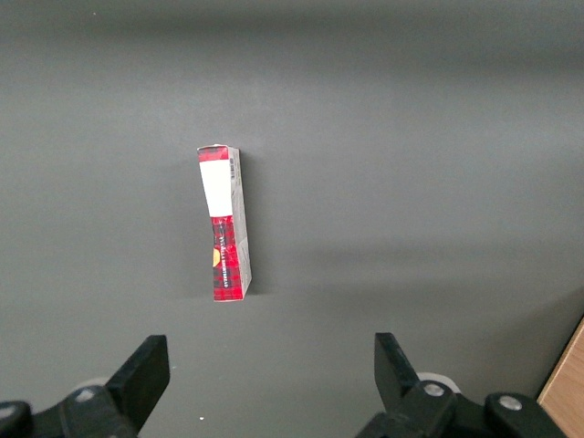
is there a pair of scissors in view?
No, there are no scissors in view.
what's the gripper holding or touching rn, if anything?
nothing, it's empty
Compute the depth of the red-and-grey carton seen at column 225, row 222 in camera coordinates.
Along the camera's viewing axis, the red-and-grey carton seen at column 225, row 222 is 465 mm out.
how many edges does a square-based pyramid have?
A square-based pyramid has 8 edges.
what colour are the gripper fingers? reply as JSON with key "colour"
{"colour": "black"}
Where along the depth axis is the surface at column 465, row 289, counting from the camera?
The camera depth at the surface at column 465, row 289 is 556 mm.
